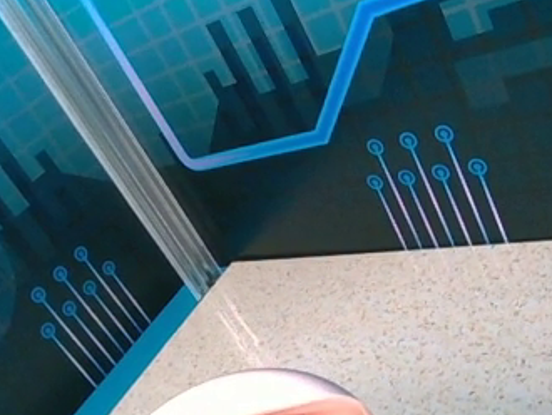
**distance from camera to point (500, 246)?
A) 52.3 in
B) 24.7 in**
B

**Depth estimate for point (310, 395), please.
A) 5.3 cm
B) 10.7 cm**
B

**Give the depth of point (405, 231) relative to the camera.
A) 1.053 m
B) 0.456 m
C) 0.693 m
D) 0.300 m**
C

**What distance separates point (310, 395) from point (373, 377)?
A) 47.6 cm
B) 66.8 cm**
A

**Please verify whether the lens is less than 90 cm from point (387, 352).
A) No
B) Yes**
B

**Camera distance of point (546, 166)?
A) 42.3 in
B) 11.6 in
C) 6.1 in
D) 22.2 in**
D

